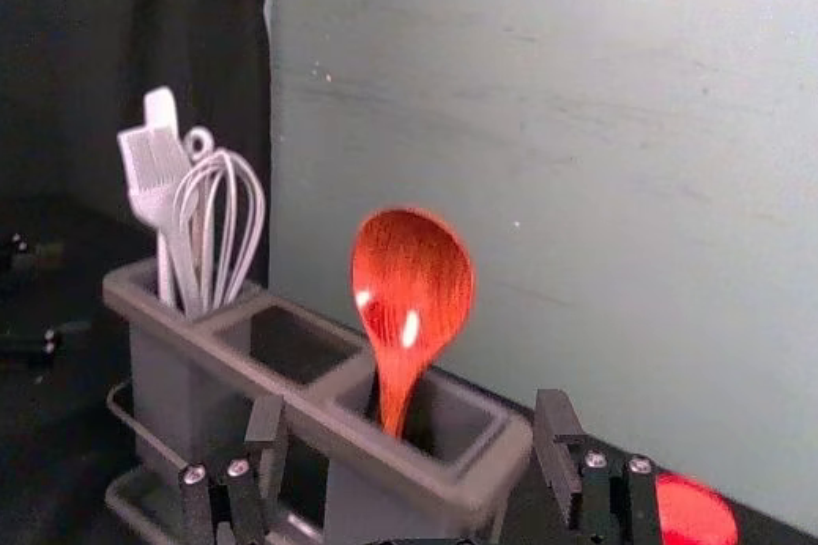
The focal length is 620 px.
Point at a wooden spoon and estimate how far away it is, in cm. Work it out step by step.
Pixel: (412, 270)
Opposite edges: (366, 329), (470, 306)
Size in pixels = sqrt((470 - 366)**2 + (329 - 306)**2) = 107 px
Real size ~ 4.9 cm
Depth = focal length * real size / size in pixels = 620 * 4.9 / 107 = 28.4 cm
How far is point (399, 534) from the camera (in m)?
0.25
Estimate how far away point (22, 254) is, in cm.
44.0
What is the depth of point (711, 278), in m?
0.70
